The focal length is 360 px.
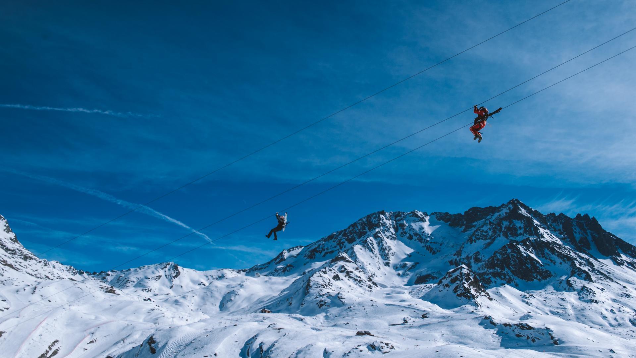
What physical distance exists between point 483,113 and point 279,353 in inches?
2266

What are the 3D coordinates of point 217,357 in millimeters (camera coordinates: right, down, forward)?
(-19309, 34438, 69125)

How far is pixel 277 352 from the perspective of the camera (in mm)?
67562

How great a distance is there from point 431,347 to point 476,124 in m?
51.3

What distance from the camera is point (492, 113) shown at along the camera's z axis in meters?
28.1

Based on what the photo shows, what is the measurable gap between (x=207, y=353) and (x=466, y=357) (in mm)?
47444

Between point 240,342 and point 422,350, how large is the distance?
124ft

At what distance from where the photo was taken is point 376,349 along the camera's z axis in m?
66.5

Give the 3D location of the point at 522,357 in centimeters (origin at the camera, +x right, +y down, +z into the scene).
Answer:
(3848, 3357, 6738)

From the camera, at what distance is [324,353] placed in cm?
6519

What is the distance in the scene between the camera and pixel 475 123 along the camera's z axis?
2952 centimetres

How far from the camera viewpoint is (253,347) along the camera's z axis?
73.1 m

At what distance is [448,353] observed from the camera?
5878cm

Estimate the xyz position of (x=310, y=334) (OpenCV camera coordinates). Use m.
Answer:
(-1.64, 34.25, 79.00)

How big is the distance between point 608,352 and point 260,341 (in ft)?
231

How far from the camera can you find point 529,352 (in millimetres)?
72438

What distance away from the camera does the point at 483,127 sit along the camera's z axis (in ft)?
98.0
